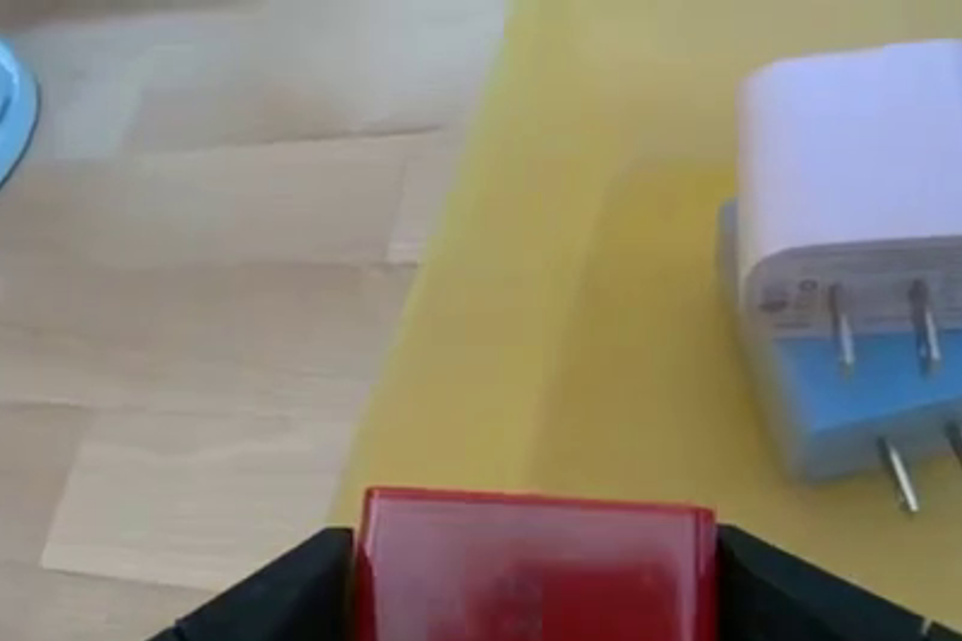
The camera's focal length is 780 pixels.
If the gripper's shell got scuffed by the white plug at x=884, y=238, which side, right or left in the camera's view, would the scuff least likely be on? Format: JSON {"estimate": "left"}
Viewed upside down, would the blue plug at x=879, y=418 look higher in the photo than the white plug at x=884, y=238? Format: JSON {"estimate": "yes"}
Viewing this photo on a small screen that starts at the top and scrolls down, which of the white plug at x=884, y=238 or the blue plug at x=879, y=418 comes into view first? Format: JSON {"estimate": "the white plug"}
